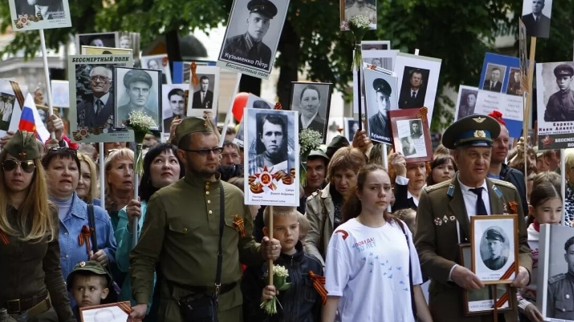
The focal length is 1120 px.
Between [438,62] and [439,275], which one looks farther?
[438,62]

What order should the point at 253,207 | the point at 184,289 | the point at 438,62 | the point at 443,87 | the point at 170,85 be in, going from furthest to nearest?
the point at 443,87, the point at 170,85, the point at 438,62, the point at 253,207, the point at 184,289

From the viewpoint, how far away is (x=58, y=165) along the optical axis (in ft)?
24.8

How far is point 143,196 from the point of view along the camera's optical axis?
8.14 meters

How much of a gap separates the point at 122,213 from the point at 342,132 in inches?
344

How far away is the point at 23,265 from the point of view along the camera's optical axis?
256 inches

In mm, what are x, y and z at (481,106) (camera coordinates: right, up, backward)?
(2037, 574, -11667)

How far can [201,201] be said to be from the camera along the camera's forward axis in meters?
6.97

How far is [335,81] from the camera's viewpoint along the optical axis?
21.4 metres

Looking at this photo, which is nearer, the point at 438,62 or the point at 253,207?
the point at 253,207

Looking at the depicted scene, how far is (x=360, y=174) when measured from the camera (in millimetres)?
7287

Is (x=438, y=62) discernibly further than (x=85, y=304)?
Yes

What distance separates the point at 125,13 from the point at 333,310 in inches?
583

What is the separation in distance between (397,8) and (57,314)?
43.4 feet

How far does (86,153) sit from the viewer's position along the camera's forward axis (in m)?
9.40

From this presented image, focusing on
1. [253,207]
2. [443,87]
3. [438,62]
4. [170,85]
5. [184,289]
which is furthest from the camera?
[443,87]

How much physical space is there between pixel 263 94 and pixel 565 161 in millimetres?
31110

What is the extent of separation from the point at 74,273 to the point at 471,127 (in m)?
2.79

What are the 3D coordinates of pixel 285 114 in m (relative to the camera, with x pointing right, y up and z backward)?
(-0.01, 0.30, -7.26)

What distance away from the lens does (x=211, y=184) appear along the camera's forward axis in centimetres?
704

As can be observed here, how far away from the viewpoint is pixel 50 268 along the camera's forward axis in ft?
22.1

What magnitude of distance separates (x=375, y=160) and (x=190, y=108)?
242 cm

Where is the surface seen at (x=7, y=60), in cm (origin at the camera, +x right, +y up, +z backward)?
(-925, 332, -3694)
